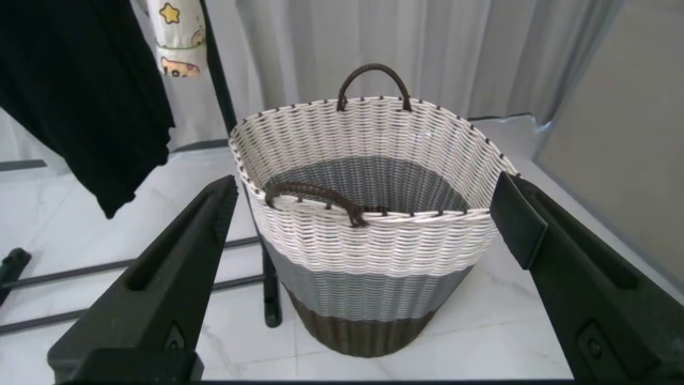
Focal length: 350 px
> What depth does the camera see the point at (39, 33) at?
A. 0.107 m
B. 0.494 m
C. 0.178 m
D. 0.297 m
B
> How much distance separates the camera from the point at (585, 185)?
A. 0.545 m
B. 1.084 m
B
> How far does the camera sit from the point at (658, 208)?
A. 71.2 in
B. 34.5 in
B
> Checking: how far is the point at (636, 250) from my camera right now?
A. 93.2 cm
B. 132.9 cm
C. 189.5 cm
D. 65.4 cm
A
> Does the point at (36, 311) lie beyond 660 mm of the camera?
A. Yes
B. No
A
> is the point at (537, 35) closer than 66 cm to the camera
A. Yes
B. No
B
